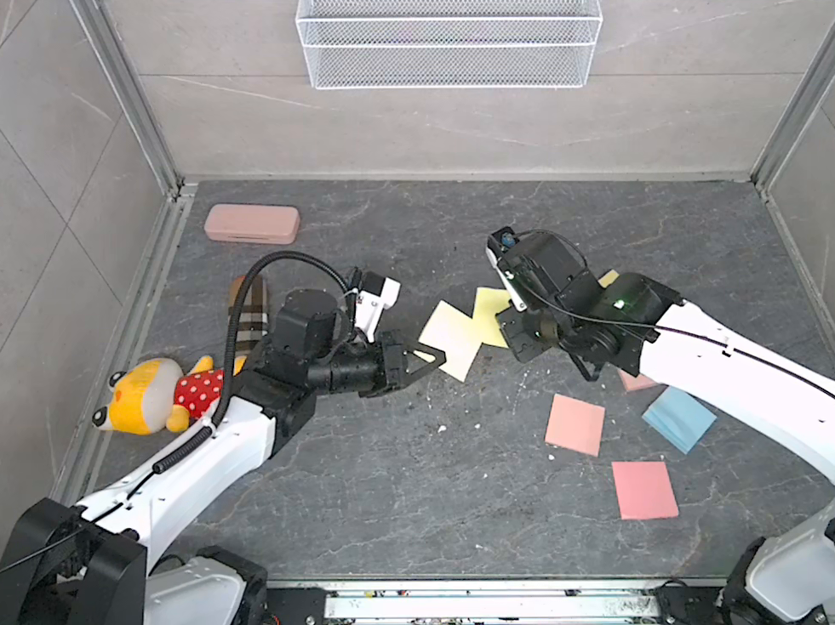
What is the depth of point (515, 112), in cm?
115.4
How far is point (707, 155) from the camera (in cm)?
124.4
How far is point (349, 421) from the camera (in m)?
0.918
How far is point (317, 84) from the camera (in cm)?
97.0
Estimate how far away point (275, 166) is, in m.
1.258
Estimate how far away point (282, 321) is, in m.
0.643
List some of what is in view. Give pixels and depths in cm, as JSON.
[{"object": "pink eraser case", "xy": [276, 224], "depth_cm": 113.2}, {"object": "white wire mesh basket", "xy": [491, 39], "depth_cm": 90.2}]
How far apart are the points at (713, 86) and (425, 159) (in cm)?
54.7
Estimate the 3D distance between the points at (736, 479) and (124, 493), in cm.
78.0
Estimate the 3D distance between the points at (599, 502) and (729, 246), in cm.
54.7
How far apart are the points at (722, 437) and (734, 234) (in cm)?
41.3
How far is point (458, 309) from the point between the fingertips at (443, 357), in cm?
6.5
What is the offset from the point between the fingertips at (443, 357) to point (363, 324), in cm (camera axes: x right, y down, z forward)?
-9.8, -4.7, -3.1
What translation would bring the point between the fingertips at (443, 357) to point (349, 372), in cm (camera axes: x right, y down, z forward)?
-10.7, 0.0, -8.3
